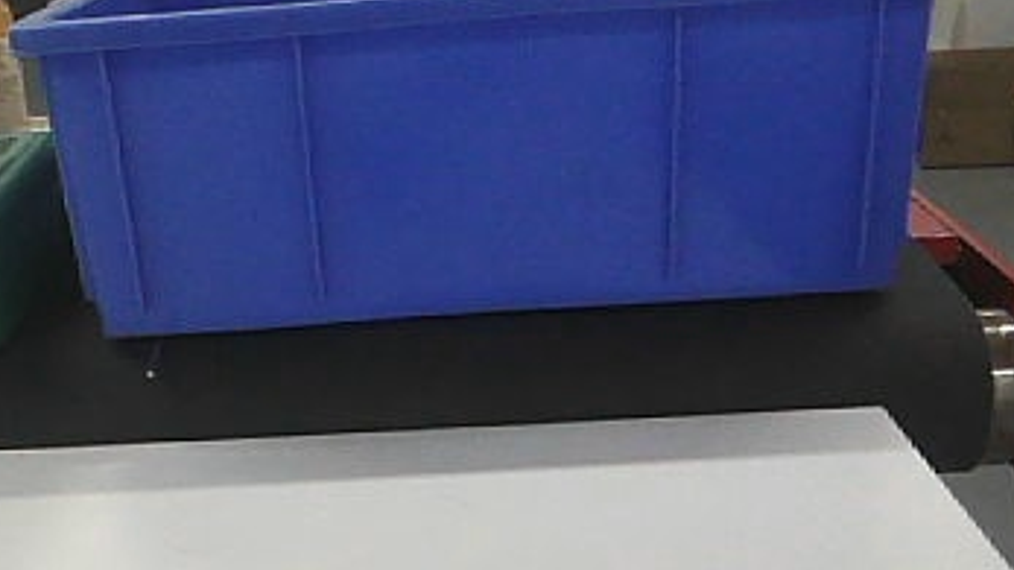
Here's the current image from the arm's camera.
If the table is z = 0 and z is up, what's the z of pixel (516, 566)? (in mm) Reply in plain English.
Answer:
It's 0 millimetres up.
